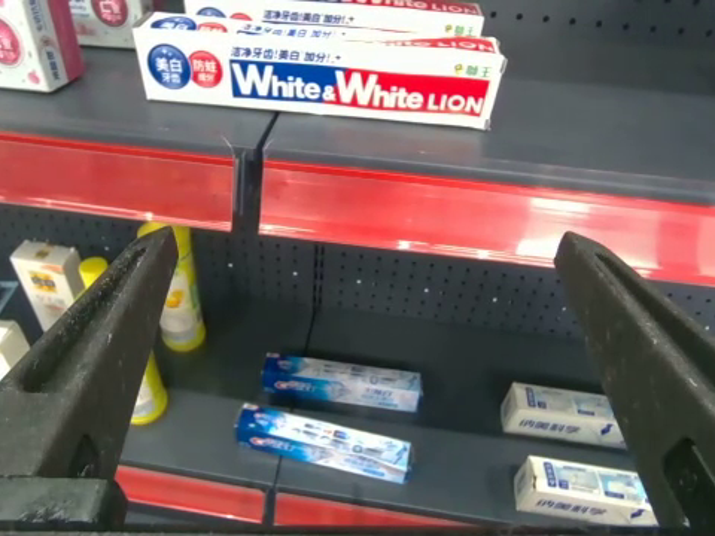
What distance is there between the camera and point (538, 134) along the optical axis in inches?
11.66

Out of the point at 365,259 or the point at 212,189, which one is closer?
the point at 212,189

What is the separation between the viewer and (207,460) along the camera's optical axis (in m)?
0.551

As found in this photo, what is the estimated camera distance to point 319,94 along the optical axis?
0.956 feet

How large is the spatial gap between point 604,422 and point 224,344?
491mm

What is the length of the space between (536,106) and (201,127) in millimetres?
219

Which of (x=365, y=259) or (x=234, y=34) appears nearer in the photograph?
(x=234, y=34)

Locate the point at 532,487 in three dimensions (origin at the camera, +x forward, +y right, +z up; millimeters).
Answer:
(515, 183, -230)

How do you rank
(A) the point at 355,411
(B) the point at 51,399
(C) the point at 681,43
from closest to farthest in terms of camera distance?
(B) the point at 51,399 < (C) the point at 681,43 < (A) the point at 355,411

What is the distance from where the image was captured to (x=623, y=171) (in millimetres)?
263

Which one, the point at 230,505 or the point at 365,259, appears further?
the point at 365,259

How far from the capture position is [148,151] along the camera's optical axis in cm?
26.3

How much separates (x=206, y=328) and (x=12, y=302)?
294 mm

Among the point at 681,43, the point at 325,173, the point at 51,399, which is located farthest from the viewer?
the point at 681,43

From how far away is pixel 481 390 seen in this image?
66.5 centimetres

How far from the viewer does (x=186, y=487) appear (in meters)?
0.548

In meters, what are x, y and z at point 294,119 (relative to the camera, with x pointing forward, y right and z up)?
(0.291, -0.038, 0.089)

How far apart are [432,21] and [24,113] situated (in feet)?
0.871

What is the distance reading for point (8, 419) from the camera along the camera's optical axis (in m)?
0.072

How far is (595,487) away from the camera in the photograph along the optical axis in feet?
1.689

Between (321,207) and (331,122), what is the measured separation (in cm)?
6.2

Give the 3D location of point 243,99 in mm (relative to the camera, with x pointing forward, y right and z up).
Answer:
(297, -70, 104)

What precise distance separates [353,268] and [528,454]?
1.091 ft
